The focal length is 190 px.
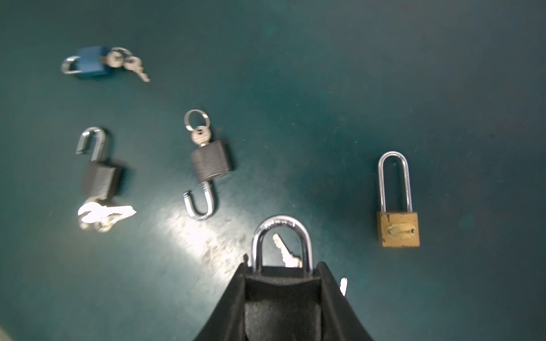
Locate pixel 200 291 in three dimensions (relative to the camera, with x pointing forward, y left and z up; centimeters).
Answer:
(17.6, 7.6, -11.0)

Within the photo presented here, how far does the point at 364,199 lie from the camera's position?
17.1 centimetres

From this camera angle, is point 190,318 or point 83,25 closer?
point 190,318

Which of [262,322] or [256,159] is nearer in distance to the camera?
[262,322]

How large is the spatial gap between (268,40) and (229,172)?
0.12 metres

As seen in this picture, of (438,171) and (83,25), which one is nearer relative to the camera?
(438,171)

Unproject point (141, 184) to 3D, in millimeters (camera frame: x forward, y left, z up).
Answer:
(187, 138, -18)

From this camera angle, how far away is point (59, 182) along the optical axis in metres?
0.19

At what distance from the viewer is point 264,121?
18.2cm

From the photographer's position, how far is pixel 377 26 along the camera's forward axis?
179mm

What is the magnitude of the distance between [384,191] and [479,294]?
10.9 cm

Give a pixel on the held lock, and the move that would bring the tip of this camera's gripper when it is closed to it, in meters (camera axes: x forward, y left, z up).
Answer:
(281, 221), offset (-0.009, 0.000, 0.027)

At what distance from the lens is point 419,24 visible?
0.579 ft

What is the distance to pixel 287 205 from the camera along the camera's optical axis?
0.17 meters

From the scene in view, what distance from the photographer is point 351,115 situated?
6.92 inches

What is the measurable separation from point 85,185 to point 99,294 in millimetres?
98

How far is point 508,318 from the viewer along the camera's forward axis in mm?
156

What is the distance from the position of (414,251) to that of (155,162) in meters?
0.25
